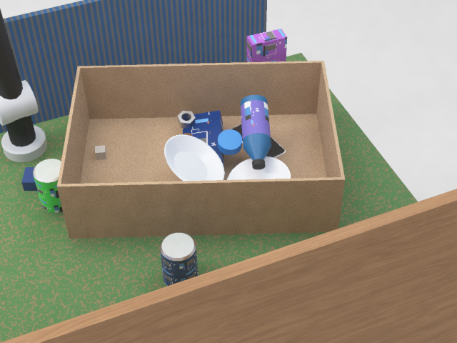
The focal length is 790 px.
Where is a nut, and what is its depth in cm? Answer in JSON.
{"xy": [186, 116], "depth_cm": 195.8}
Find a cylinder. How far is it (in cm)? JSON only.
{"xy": [229, 142], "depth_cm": 186.0}
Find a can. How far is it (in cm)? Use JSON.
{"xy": [48, 184], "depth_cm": 174.5}
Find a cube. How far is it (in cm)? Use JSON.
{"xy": [100, 152], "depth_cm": 191.7}
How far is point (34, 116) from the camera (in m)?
2.343
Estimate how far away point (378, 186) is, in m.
1.867
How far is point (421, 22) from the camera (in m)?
3.629
